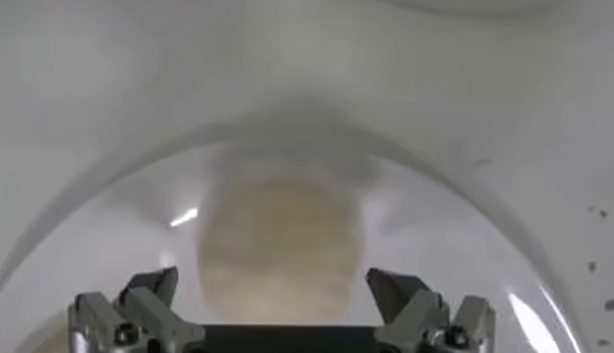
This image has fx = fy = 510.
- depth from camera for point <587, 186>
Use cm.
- 30.5 centimeters.
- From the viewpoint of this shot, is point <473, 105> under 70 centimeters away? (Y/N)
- Y.
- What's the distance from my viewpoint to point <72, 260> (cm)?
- 23.9 centimeters.
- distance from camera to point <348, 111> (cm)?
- 29.5 centimeters.
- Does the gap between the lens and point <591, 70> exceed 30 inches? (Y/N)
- N.
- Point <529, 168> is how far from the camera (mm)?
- 303 millimeters.
